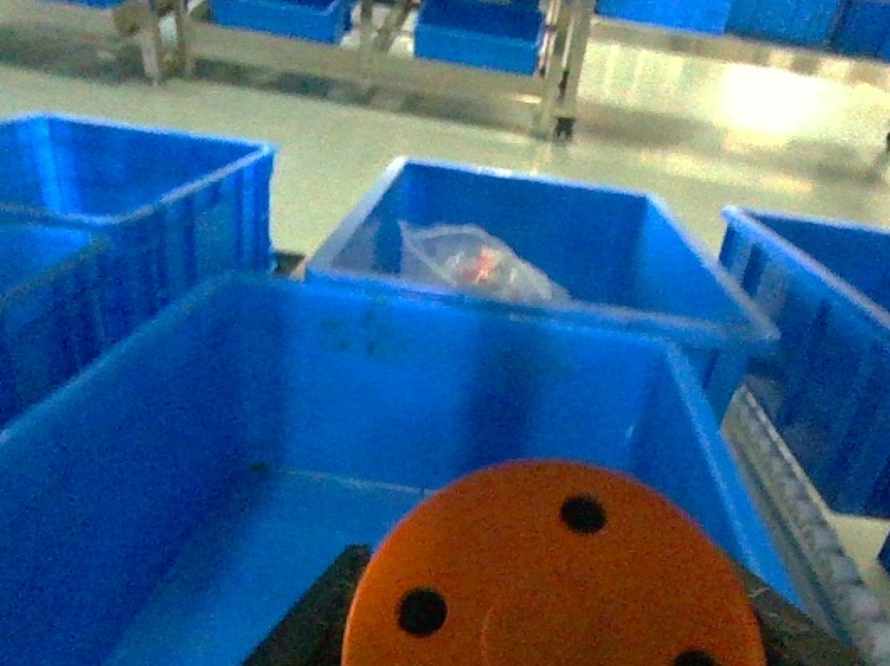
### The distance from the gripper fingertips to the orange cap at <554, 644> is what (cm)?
From the end effector fingertips to the orange cap at <554, 644> it is 3.4cm.

